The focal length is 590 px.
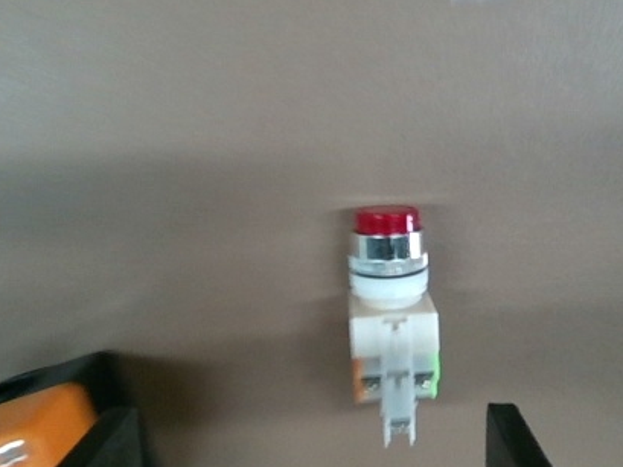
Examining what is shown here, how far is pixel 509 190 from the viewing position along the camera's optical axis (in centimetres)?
22.5

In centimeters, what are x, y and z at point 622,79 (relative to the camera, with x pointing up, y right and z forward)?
(5.9, 11.9, 21.5)

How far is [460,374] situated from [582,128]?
11.0cm

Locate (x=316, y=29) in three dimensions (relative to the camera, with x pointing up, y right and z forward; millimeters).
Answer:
(76, 2, 216)

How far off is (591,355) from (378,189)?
112mm

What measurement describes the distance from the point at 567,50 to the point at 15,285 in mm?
233

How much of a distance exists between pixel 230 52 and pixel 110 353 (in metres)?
0.129

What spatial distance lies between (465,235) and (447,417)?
78 millimetres

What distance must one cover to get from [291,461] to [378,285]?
9.7 cm

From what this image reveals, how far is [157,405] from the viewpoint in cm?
25.0

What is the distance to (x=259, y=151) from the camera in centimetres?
22.7

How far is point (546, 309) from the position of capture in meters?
0.235

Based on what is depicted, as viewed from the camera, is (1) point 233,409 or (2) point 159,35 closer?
(2) point 159,35

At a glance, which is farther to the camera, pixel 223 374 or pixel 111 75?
pixel 223 374

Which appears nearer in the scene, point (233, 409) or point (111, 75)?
point (111, 75)

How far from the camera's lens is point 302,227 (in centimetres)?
23.2

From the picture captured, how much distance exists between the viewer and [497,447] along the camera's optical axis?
0.137 meters

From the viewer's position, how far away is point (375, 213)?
0.209 meters

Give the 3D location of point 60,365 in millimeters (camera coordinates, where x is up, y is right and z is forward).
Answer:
(-52, -99, 243)

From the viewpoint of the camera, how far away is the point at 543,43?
0.213 meters

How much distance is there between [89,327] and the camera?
24.5 centimetres
